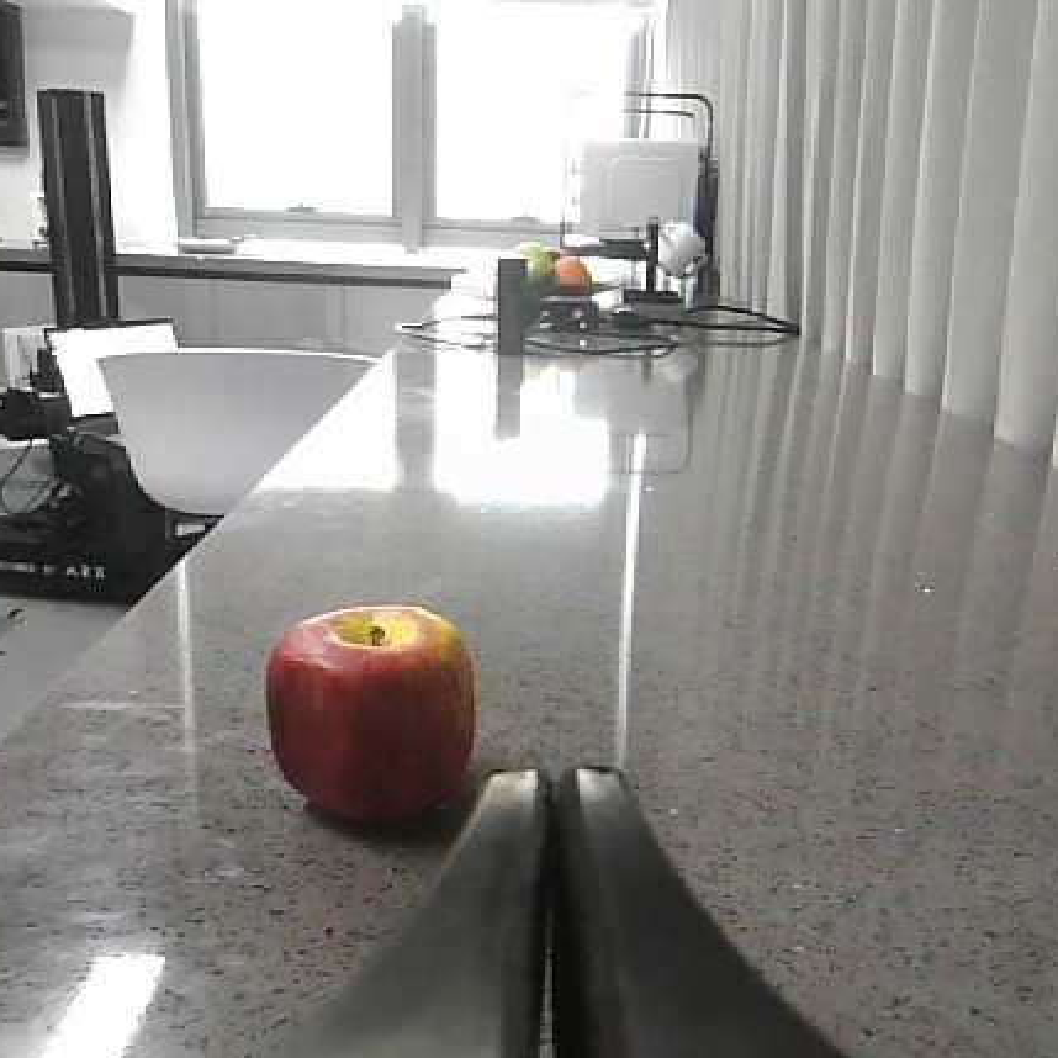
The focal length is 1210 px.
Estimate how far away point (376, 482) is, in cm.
93.6
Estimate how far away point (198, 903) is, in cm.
37.1
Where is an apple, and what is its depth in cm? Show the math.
Location: (371, 704)
Endpoints: (371, 607), (371, 820)
Span in the image = 820 - 607 = 213 px
Physical span: about 7.5 cm
Depth = focal length * physical span / span in the image = 1210 * 7.5 / 213 = 42.6 cm
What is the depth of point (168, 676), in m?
0.541
